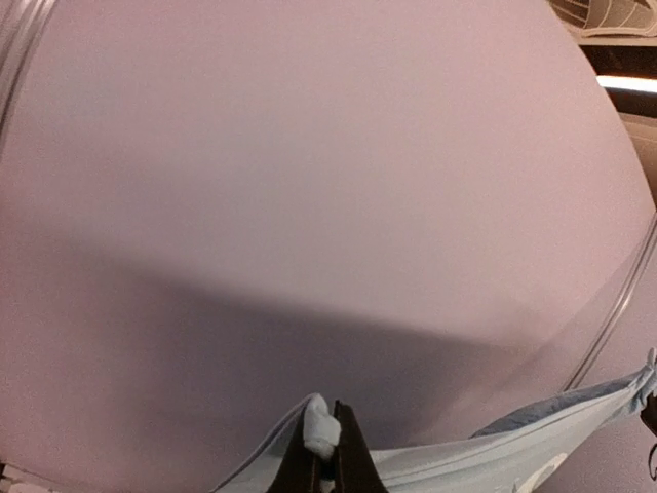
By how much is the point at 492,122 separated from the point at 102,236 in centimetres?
45.6

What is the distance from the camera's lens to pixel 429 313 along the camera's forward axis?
45.6 centimetres

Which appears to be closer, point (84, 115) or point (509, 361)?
point (84, 115)

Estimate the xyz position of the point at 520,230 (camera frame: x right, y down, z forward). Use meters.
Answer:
(0.292, -0.017, 0.468)

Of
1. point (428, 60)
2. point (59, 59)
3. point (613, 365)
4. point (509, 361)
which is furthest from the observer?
point (613, 365)

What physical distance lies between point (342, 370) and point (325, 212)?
215 mm

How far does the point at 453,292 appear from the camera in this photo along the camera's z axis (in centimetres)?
45.8

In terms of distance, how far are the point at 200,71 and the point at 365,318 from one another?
0.329m

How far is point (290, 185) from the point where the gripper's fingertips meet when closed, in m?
0.267

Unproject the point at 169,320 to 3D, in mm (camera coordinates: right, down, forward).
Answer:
(-164, 84, 339)

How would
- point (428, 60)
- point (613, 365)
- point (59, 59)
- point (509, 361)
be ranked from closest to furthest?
point (59, 59) < point (428, 60) < point (509, 361) < point (613, 365)

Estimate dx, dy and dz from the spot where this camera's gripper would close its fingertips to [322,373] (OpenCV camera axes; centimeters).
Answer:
(-0.4, 11.7, 33.6)

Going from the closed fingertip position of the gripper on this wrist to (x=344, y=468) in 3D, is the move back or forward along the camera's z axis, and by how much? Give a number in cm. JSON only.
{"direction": "back", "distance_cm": 3.1}

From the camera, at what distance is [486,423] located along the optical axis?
0.640 metres

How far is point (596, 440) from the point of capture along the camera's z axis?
60.9 centimetres

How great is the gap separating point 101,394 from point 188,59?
1.257 feet

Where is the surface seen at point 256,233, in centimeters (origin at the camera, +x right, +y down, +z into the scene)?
(-6.8, -0.8, 34.1)

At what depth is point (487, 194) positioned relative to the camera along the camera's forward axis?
42.2 centimetres

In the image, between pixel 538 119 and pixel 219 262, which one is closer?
pixel 219 262

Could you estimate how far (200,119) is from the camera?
0.287 metres

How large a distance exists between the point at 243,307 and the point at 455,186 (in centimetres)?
28.2

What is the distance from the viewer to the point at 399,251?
40.4cm

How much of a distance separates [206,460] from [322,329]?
10.65 inches

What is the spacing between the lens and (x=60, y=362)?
0.306m

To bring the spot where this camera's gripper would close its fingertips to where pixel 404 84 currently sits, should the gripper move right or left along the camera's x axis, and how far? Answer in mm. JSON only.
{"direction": "right", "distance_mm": 83}

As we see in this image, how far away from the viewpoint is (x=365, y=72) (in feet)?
1.048

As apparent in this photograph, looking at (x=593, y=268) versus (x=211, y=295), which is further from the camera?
(x=593, y=268)
